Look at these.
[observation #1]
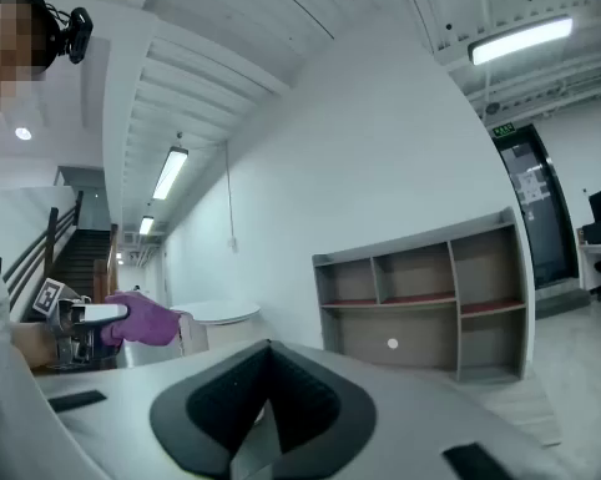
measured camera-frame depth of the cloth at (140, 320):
0.24 m
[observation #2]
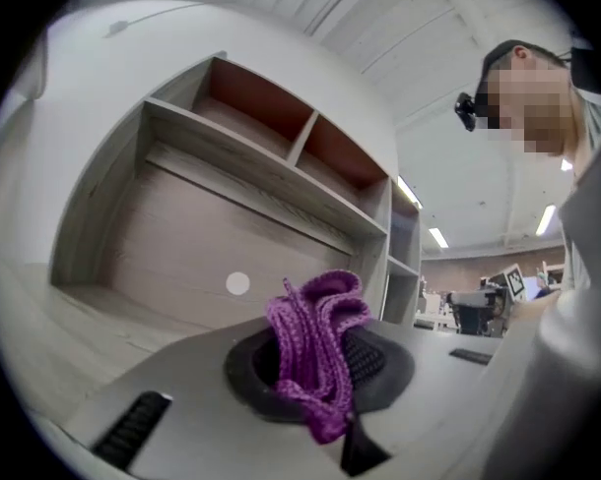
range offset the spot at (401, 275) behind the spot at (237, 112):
0.15 m
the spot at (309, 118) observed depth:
0.29 m
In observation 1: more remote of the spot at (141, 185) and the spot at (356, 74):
the spot at (141, 185)
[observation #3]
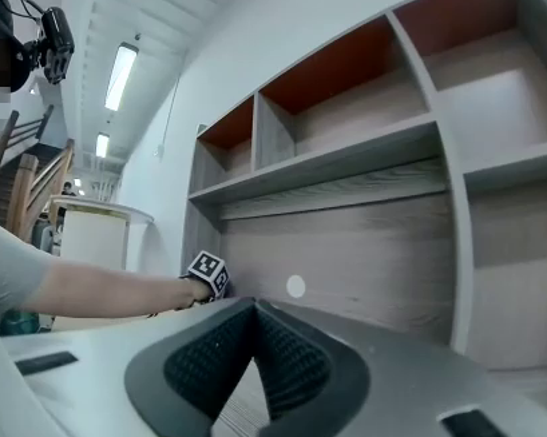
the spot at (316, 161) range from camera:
0.29 m
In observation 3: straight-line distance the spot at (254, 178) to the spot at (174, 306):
0.33 m
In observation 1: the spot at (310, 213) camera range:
1.14 m
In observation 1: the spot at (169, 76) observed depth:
0.98 m
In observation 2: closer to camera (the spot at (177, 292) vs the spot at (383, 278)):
the spot at (177, 292)
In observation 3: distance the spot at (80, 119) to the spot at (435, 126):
4.27 m
